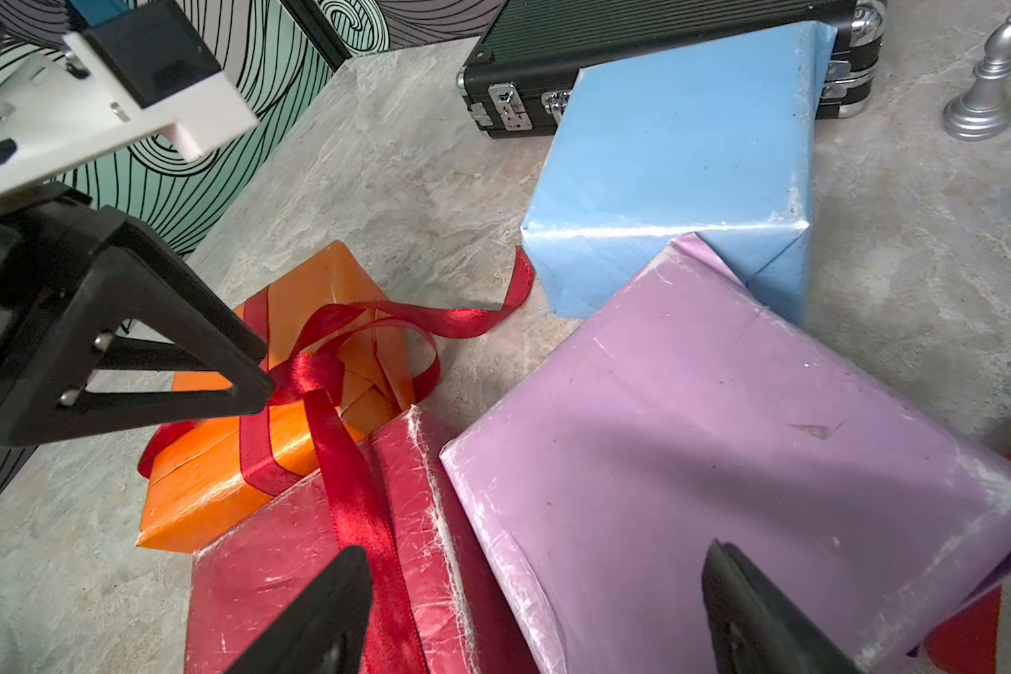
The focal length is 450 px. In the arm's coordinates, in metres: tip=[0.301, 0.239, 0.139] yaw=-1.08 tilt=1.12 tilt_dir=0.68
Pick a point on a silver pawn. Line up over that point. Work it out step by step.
Silver pawn: at (980, 111)
Spot straight below the gripper: (597, 598)
Error right in the image ≈ 0.219 m
Error up in the image ≈ 0.215 m
Image right, in the arm's axes = (cos(yaw), sin(yaw)) = (cos(-1.08), sin(-1.08)) = (0.471, -0.882)
Image up, in the arm's axes = (-sin(yaw), cos(yaw)) = (0.882, 0.471)
Move = error right × image right + error up × image up = 0.219 × (0.471, -0.882) + 0.215 × (0.882, 0.471) = (0.293, -0.092) m
New position = tip + move = (0.301, 0.239) + (0.293, -0.092) = (0.594, 0.147) m
Distance to move = √(0.293² + (-0.092)²) = 0.307 m
Lined up already (within 0.02 m)? 0.307 ≥ 0.02, so no
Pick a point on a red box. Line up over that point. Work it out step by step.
Red box: at (251, 572)
Spot straight below the gripper: (597, 598)
Error right in the image ≈ -0.156 m
Error up in the image ≈ 0.013 m
Image right, in the arm's axes = (cos(yaw), sin(yaw)) = (cos(-1.08), sin(-1.08)) = (0.471, -0.882)
Image up, in the arm's axes = (-sin(yaw), cos(yaw)) = (0.882, 0.471)
Move = error right × image right + error up × image up = -0.156 × (0.471, -0.882) + 0.013 × (0.882, 0.471) = (-0.062, 0.144) m
New position = tip + move = (0.301, 0.239) + (-0.062, 0.144) = (0.239, 0.383) m
Distance to move = √((-0.062)² + 0.144²) = 0.157 m
Lined up already (within 0.02 m)? 0.157 ≥ 0.02, so no
